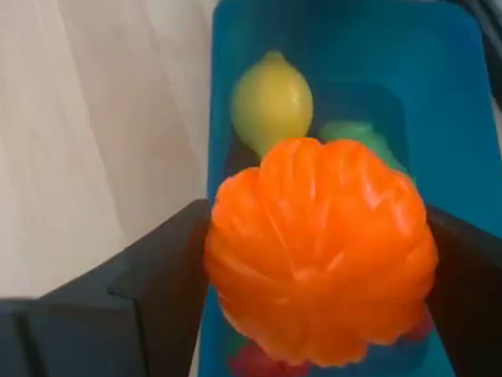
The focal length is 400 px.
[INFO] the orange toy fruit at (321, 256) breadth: 4.6 centimetres
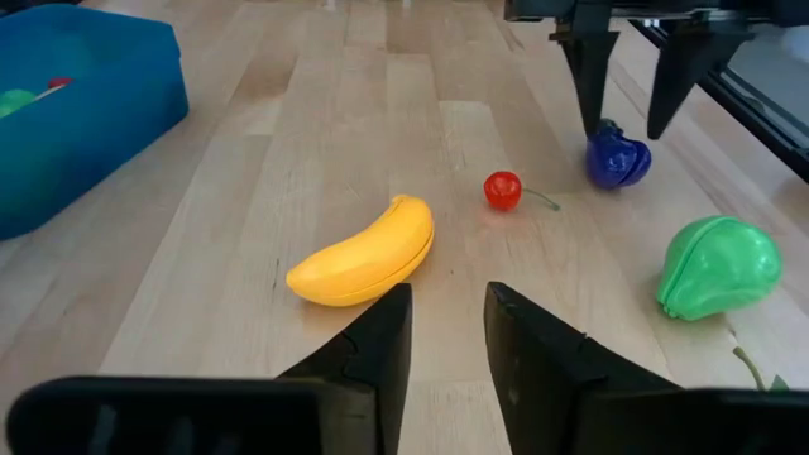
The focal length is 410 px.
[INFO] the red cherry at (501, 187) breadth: 2.4 centimetres
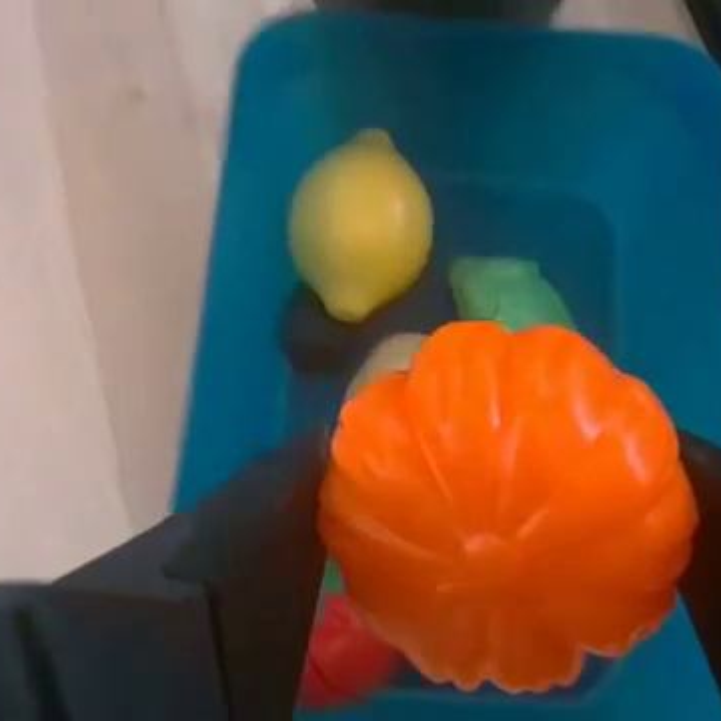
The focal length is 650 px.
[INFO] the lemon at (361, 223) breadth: 4.4 centimetres
